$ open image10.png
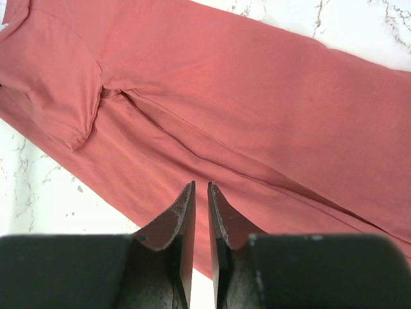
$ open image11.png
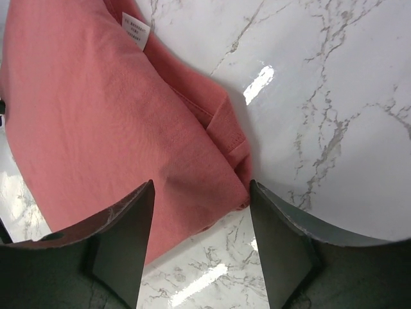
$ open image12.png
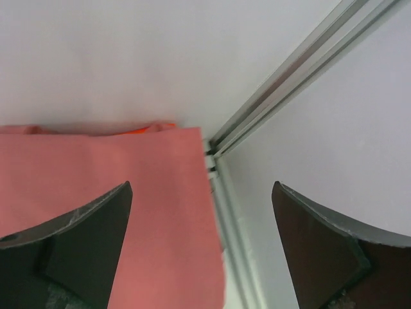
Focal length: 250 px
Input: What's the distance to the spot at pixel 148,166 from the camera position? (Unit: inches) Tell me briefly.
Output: Maybe 12.0 inches.
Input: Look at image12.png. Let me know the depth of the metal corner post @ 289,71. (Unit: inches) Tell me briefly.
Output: Around 11.4 inches.
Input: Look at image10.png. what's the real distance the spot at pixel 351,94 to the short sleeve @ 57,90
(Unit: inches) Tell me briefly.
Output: ~13.6 inches
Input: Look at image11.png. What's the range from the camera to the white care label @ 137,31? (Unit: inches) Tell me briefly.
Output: That's 6.9 inches.
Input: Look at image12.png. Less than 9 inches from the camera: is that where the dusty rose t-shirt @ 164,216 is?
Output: Nope.
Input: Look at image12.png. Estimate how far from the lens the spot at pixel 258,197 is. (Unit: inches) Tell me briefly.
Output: Around 15.3 inches.
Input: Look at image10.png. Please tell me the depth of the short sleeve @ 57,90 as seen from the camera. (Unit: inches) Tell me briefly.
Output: 13.1 inches.
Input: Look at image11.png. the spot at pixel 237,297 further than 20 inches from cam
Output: Nope.
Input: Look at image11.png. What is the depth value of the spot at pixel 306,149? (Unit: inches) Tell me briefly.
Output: The spot at pixel 306,149 sits about 5.2 inches away.
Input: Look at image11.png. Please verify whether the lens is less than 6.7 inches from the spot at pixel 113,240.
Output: Yep.
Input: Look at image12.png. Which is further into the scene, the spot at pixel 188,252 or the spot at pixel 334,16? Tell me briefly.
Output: The spot at pixel 188,252 is more distant.
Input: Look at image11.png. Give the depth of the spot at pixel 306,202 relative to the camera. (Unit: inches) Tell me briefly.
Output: Close to 5.4 inches.
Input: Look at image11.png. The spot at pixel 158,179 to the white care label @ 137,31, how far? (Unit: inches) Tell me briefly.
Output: Straight line: 4.2 inches.
